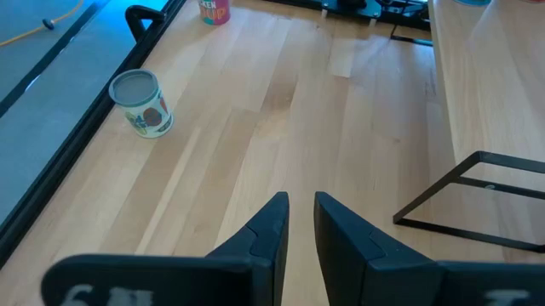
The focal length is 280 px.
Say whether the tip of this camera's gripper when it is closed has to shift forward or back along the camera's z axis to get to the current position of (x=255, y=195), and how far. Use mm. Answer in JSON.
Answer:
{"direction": "forward", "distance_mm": 287}

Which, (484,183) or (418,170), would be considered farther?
(418,170)

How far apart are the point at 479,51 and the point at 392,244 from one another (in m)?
0.396

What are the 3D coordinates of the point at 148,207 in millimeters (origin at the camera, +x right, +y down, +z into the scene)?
(-176, 72, 381)

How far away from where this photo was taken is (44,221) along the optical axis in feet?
1.202

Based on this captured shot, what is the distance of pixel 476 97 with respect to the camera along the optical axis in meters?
0.307

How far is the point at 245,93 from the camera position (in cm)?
48.9

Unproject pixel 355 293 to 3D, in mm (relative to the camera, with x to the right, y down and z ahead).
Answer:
(19, 33, 65)

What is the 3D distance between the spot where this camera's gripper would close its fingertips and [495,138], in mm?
276

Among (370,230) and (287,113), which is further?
(287,113)

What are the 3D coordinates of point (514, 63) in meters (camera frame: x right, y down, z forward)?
(0.297, -0.115, 0.338)

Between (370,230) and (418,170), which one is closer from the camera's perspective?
(370,230)

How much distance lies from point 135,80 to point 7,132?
1.608 meters

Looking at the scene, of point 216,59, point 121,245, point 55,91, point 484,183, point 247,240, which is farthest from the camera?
point 55,91

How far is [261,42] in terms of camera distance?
56.0 cm

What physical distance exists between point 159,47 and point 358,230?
1.908ft

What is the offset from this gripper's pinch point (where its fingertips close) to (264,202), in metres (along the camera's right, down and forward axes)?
(-0.025, 0.047, 0.282)

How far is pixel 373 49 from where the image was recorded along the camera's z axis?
22.16 inches

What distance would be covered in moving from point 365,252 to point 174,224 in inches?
13.96

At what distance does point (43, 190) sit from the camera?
1.221 ft

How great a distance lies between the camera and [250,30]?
0.578m

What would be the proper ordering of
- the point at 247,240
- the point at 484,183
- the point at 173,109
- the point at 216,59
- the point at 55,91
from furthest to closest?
the point at 55,91
the point at 216,59
the point at 173,109
the point at 484,183
the point at 247,240

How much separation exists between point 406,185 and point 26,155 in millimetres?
1743

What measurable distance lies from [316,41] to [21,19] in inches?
94.51

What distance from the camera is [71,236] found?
358 millimetres

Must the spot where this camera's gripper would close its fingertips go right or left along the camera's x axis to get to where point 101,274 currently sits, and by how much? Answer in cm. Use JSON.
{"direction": "left", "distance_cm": 3.3}

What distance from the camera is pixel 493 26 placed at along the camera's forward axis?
37.3 centimetres
